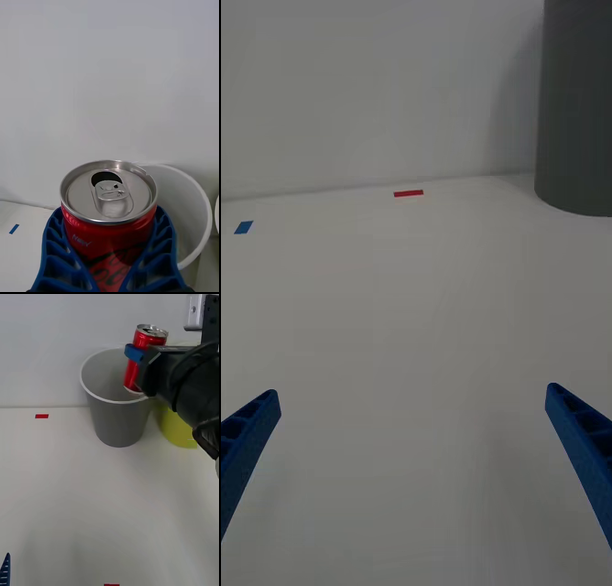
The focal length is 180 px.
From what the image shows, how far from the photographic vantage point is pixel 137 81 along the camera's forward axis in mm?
294

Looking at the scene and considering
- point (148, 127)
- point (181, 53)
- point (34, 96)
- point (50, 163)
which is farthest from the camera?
point (50, 163)

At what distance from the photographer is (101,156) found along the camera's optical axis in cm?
40.5

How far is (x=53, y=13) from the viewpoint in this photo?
0.895ft

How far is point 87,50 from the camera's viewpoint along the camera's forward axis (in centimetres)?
29.1

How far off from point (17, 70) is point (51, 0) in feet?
0.46

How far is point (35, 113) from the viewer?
0.39 metres

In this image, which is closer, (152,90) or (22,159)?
(152,90)

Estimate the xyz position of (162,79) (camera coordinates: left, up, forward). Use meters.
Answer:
(-0.086, 0.107, 0.280)

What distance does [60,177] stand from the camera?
505mm

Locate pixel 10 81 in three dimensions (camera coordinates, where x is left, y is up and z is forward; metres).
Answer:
(0.200, 0.135, 0.365)

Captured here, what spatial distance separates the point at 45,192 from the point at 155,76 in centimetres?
47.7

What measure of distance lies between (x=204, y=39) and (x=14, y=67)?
12.97 inches

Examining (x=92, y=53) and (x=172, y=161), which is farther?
(x=172, y=161)

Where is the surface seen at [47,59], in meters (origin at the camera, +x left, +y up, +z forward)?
(0.106, 0.158, 0.318)

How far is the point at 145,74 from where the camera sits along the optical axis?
0.28 metres

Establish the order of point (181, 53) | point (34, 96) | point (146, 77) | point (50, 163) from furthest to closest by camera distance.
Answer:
point (50, 163) > point (34, 96) > point (146, 77) > point (181, 53)

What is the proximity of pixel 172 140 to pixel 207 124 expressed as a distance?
0.06m

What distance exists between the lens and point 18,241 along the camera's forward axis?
573 mm

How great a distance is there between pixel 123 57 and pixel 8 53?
8.55 inches

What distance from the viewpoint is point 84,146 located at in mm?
404

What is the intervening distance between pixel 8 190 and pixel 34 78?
0.47 meters

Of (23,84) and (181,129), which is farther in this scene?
(23,84)
